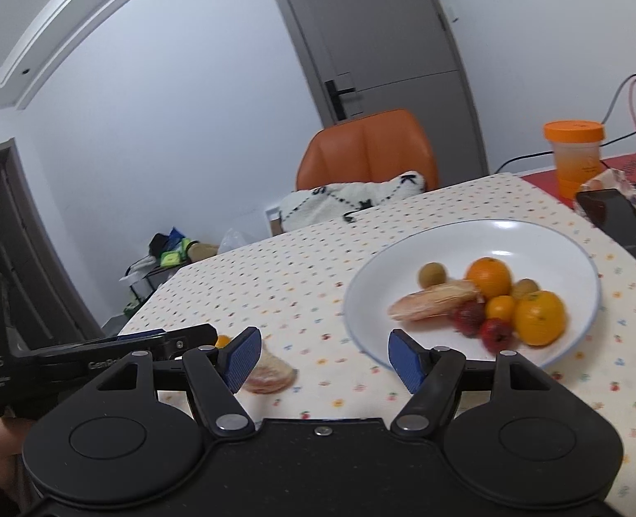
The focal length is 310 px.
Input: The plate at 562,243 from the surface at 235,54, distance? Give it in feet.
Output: 6.1 feet
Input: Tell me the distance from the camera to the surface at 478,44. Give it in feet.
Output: 3.5 feet
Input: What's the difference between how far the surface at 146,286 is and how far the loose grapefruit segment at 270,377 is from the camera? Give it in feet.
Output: 5.9 feet
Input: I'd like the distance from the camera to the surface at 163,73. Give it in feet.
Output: 5.0 feet
